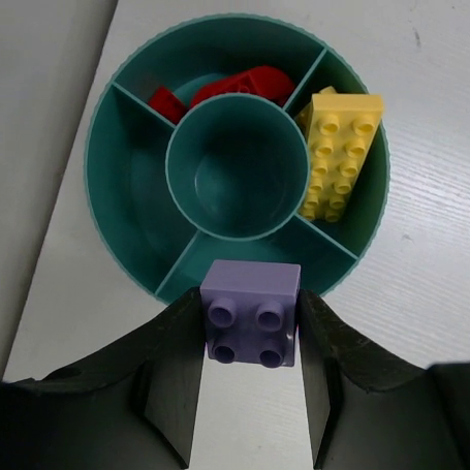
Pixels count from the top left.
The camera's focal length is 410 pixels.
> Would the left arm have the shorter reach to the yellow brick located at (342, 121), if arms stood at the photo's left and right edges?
No
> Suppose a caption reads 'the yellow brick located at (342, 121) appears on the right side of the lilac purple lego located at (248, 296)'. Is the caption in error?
No
